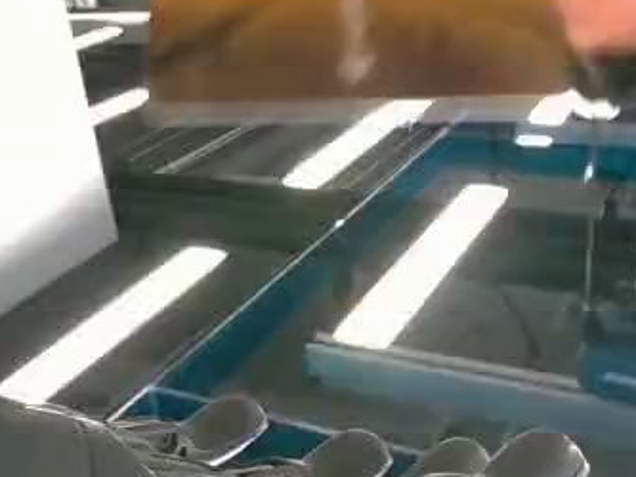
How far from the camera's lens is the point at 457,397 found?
2451 millimetres

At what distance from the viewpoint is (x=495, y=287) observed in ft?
10.876

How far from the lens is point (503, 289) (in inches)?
129.71

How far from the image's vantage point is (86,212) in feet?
12.620

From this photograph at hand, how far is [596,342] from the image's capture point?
6.773 ft

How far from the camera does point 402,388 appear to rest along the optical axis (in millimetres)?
2551

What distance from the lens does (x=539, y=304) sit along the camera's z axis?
10.479 feet

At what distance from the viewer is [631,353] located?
2007mm

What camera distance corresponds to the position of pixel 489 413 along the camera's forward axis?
241.3 centimetres
